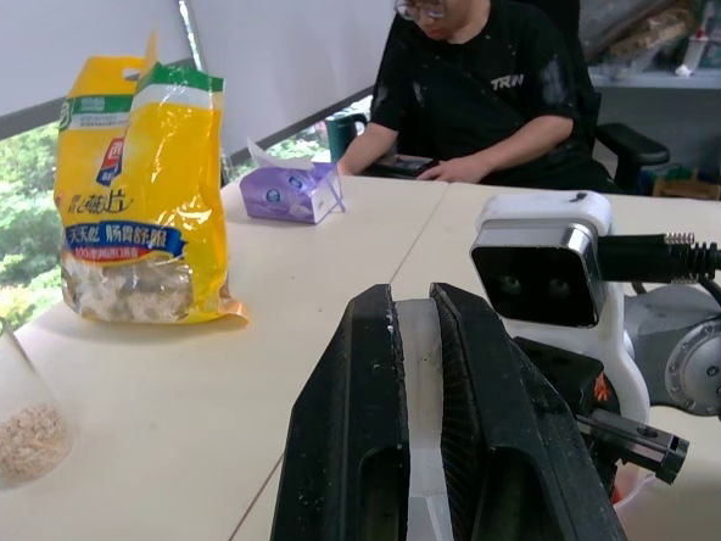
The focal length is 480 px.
Estimate the distance between the camera and point [508, 234].
Answer:
Somewhere near 7.0 inches.
What's the distance to point [575, 109] from the camera position?
Answer:
41.8 inches or so.
Depth to point [717, 61], please.
Answer:
It's 49.0 inches away.
how far is it point [508, 234] to point [717, 61]
Answer:
Close to 58.9 inches.
Answer this for the image: point [685, 342] closer to the camera than point [141, 284]? Answer yes or no.
Answer:
yes
depth of point [625, 457]
Answer:
I'd estimate 6.4 inches.
How far into the scene is point [84, 451], counting from the camera?
Answer:
Around 14.5 inches.
